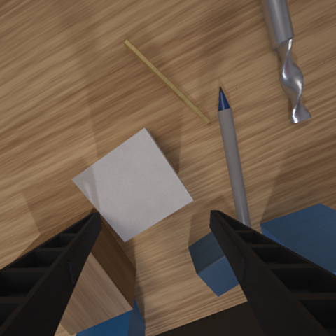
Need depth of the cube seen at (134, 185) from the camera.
8.7 centimeters
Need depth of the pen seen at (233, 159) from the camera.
13.1 centimeters
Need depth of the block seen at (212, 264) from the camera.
12.8 centimeters
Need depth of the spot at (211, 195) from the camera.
14.7 centimeters
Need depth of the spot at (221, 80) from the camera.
12.5 centimeters
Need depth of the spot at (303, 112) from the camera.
12.9 centimeters
